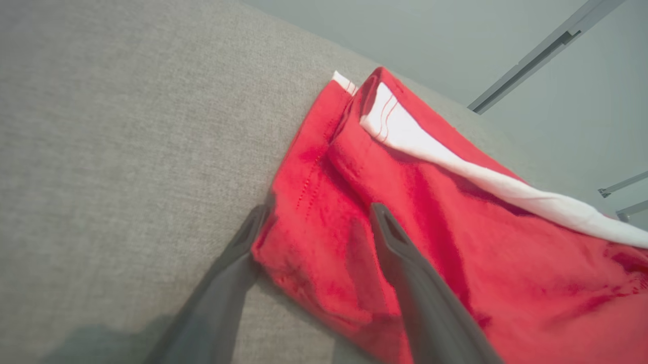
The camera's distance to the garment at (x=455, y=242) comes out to 11.6 cm.
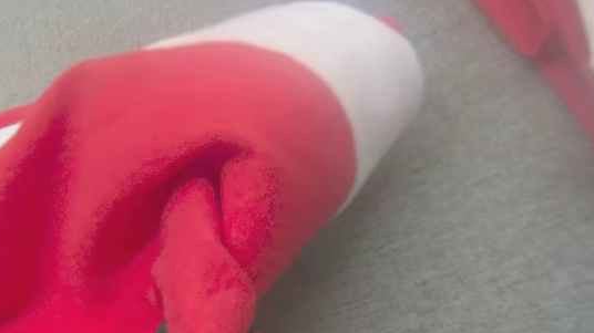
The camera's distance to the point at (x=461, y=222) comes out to 11.6 cm.
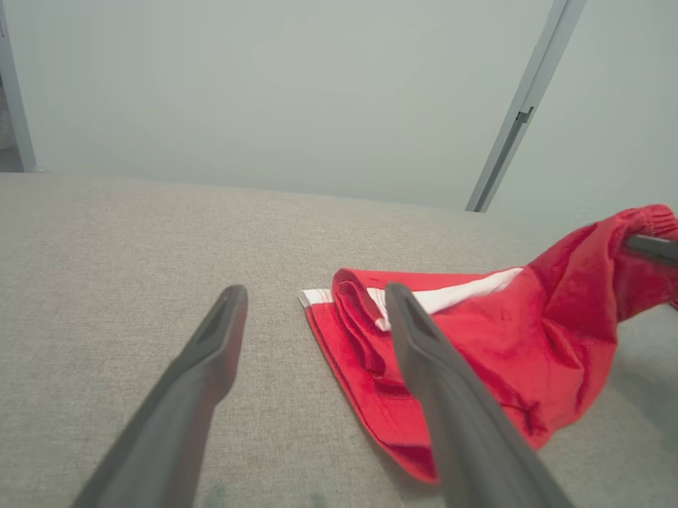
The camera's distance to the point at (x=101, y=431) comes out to 16.2 cm.
